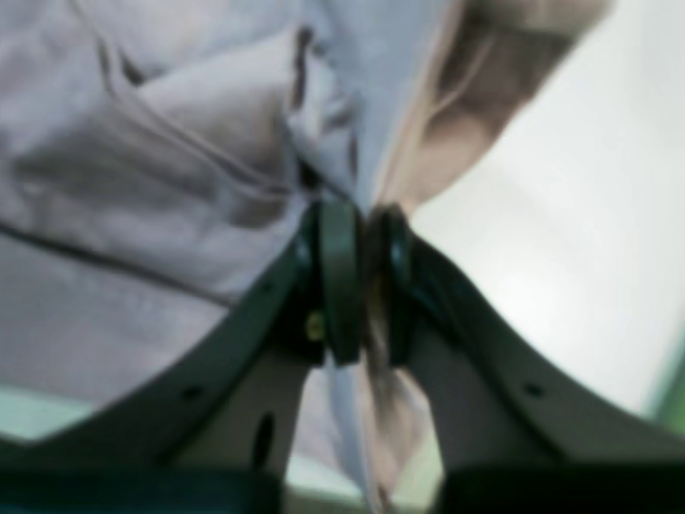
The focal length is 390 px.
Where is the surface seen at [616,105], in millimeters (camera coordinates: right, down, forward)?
(120, -67, 163)

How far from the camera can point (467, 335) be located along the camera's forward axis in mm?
68

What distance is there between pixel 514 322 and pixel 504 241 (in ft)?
0.132

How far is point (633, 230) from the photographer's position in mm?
176

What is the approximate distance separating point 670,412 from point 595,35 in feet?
0.631

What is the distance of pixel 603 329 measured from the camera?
0.186 metres

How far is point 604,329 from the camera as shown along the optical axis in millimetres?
186

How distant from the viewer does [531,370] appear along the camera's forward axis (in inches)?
2.42

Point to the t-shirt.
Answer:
[88, 178]

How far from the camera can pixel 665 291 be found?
7.20 inches

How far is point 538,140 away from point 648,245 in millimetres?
77

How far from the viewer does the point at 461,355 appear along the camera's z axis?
68mm

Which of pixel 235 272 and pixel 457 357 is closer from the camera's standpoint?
pixel 457 357

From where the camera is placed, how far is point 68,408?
17.3cm

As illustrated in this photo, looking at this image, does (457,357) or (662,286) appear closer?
(457,357)

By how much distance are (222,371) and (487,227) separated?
0.143 m

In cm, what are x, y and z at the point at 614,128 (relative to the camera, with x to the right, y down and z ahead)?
(12.1, -5.7, 16.6)

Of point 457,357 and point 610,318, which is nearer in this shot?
point 457,357
